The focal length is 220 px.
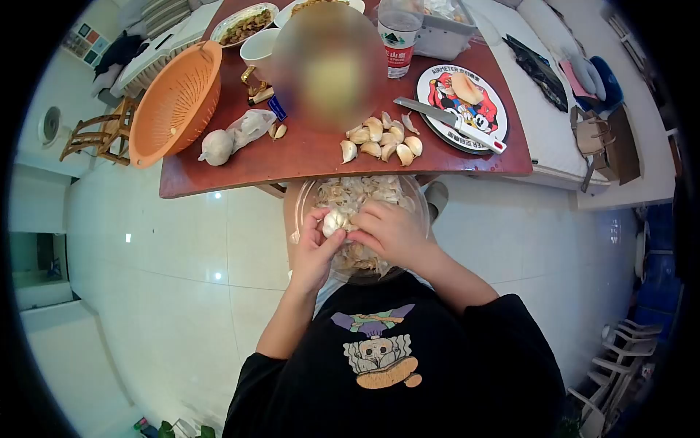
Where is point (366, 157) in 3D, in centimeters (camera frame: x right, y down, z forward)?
(2.6, -10.6, 33.5)

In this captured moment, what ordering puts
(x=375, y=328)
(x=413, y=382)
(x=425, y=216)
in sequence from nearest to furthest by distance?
1. (x=413, y=382)
2. (x=375, y=328)
3. (x=425, y=216)

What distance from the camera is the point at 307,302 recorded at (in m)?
0.33

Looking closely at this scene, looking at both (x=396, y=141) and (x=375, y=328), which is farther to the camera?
(x=396, y=141)

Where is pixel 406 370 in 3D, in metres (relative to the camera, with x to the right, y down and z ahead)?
(0.060, 0.149, 0.191)

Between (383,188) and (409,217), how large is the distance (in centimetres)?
10.4

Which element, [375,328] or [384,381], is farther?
[375,328]

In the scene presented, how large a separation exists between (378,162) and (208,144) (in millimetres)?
281

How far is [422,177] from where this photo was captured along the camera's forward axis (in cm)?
76.3

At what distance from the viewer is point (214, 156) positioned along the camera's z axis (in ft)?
1.00

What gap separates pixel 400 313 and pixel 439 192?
756 millimetres

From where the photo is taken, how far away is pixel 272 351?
0.32 m

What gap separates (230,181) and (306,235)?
165 millimetres

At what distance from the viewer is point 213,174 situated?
13.32 inches

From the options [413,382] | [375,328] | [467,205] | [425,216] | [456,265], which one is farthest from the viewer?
[467,205]

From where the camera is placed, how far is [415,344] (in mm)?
322

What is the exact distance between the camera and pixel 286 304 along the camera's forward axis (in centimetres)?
32.2

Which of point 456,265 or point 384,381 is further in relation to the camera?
point 456,265

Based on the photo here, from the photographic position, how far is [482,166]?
33.2 centimetres

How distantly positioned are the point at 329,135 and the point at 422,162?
0.16 meters

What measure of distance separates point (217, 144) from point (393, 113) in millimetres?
290

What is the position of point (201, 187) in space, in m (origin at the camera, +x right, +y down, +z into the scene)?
(-0.270, -0.070, 0.342)

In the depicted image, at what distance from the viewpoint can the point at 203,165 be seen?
0.34m
